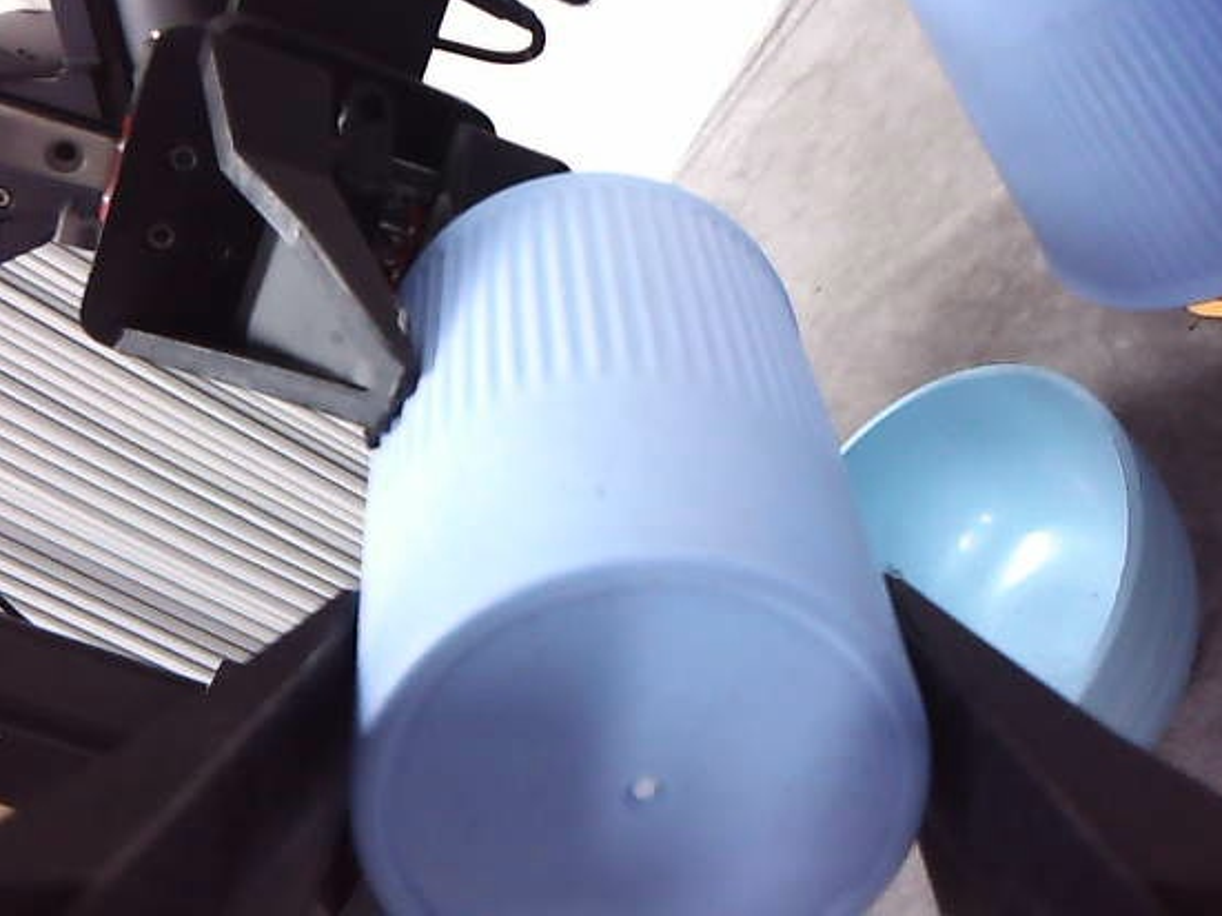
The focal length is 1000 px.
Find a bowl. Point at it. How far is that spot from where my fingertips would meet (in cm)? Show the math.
Where the fingertips would meet: at (626, 620), depth ≈ 12.3 cm
Bowl: at (1025, 515), depth ≈ 28.0 cm
Ahead = object depth - fingertip depth = 28.0 - 12.3 = 15.7 cm
Right of the fingertips ≈ 11.3 cm
Down from the fingertips ≈ 0.8 cm
Straight-line distance = sqrt(ahead^2 + right^2 + down^2) = sqrt(15.7^2 + 11.3^2 + 0.8^2) = 19.4 cm
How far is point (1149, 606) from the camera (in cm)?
19.8
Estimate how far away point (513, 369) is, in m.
0.107
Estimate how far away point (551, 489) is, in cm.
9.1
